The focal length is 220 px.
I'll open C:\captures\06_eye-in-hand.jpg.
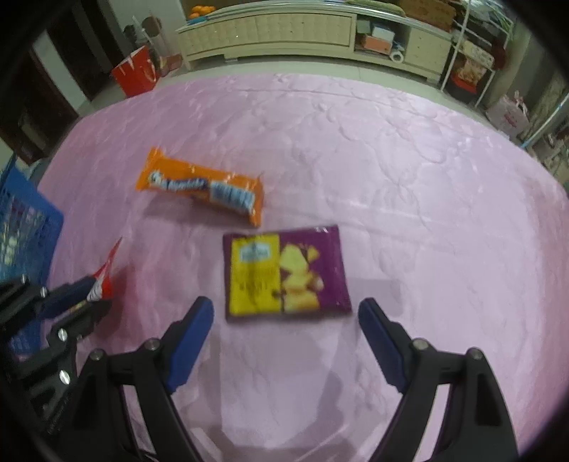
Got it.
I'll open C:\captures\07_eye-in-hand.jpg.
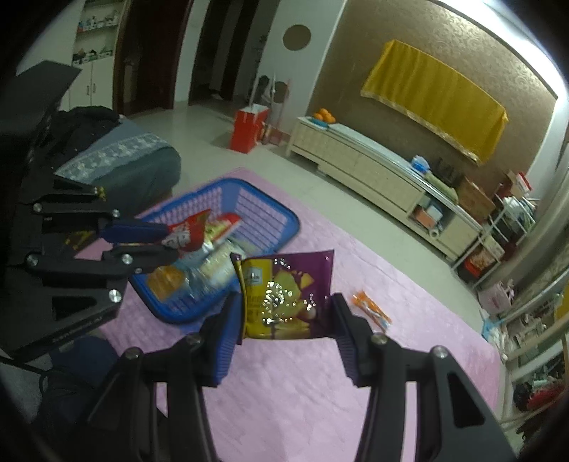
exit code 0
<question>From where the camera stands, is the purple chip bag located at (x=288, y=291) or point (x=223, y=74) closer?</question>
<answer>purple chip bag located at (x=288, y=291)</answer>
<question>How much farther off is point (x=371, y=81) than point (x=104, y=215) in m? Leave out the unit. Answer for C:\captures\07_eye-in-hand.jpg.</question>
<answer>1.153</answer>
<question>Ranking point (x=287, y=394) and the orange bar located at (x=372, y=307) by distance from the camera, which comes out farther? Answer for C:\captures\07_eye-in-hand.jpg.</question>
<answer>orange bar located at (x=372, y=307)</answer>
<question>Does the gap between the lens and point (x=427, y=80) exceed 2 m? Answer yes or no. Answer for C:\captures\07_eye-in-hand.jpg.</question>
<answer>No</answer>
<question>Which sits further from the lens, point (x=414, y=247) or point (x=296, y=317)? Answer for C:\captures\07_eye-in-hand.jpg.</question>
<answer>point (x=414, y=247)</answer>
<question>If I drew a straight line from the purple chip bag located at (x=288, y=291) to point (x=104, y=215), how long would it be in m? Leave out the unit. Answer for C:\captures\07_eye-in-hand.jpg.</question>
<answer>0.133</answer>
